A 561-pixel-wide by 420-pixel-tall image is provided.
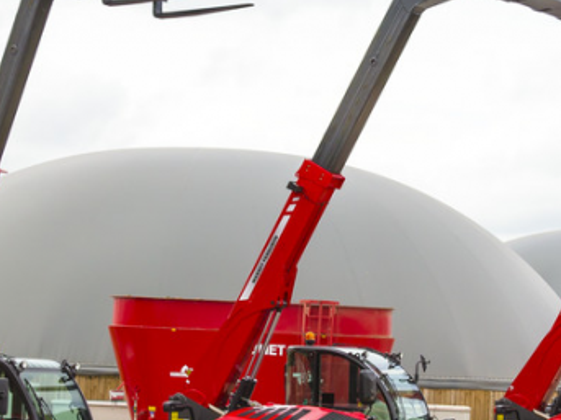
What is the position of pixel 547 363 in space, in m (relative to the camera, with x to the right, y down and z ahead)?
(3.88, 2.24, 20.53)

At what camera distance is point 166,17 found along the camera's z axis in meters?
16.0

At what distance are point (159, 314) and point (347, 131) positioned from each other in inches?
240

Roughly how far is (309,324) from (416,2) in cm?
757

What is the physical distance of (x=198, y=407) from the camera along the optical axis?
59.4ft

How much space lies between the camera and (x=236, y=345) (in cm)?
1857

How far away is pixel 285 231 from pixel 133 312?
18.2 ft

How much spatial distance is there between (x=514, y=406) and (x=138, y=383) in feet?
21.1

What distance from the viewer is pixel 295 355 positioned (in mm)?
17853

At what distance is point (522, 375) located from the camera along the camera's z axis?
20475 millimetres

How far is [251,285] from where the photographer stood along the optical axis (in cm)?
1877

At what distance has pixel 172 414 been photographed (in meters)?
18.2

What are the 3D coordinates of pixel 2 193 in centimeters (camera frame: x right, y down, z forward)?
(-874, -50, 4589)

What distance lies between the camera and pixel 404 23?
60.9ft

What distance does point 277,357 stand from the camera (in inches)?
878

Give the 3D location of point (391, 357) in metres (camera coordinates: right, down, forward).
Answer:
(1.44, 1.91, 18.38)

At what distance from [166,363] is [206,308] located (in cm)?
111

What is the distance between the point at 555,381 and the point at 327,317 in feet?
17.2
